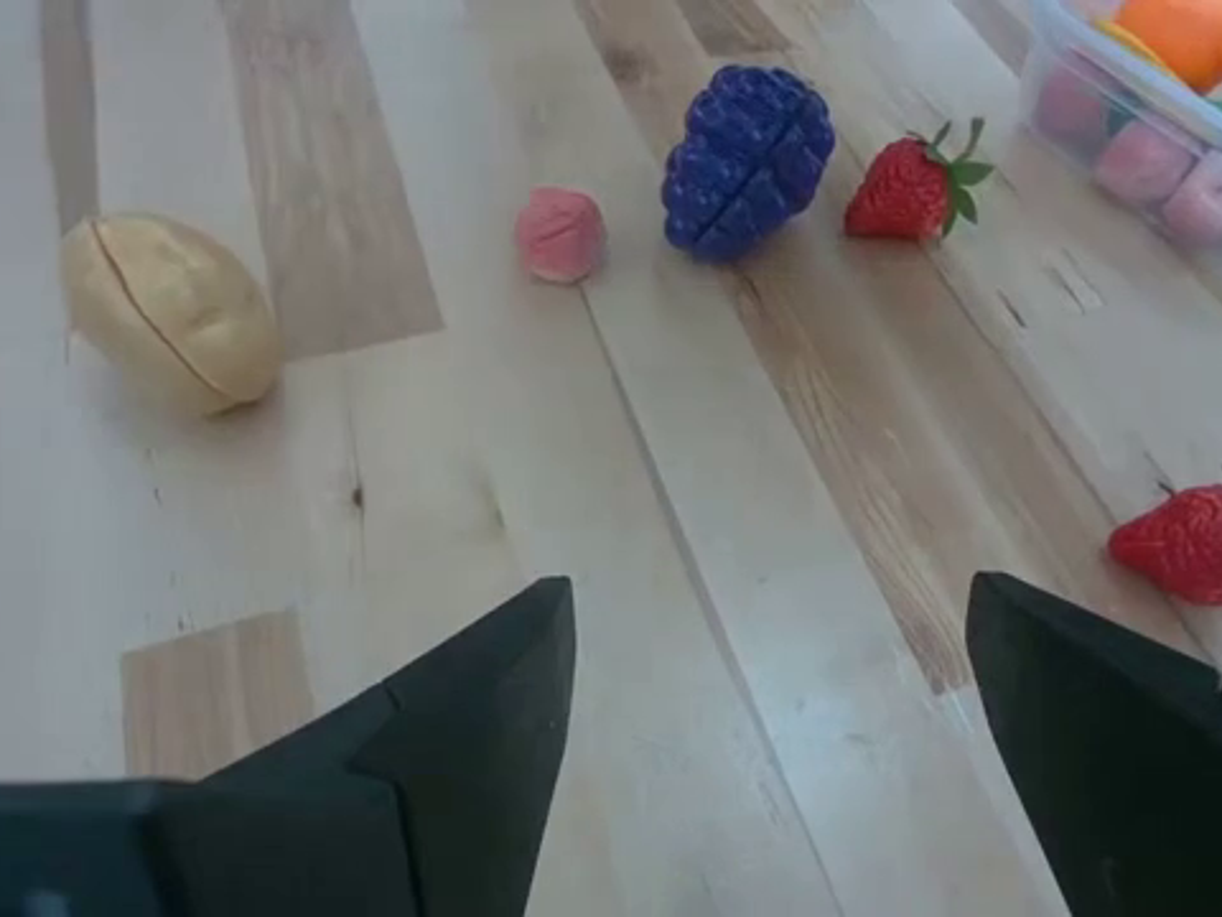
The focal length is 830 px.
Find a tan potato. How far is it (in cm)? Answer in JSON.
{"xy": [169, 309], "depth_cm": 19.6}
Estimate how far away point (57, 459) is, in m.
0.21
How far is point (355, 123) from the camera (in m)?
0.29
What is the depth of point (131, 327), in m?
0.20
